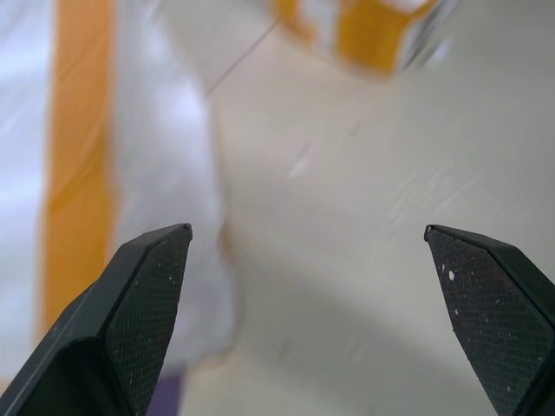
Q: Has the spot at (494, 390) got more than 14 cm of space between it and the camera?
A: no
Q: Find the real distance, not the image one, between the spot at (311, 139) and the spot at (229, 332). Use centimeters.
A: 19.9 cm
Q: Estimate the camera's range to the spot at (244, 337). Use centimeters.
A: 29.0 cm
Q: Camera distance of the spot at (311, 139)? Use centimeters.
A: 34.6 cm
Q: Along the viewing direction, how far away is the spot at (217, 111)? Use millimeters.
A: 378 mm
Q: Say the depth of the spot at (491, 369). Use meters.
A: 0.074 m
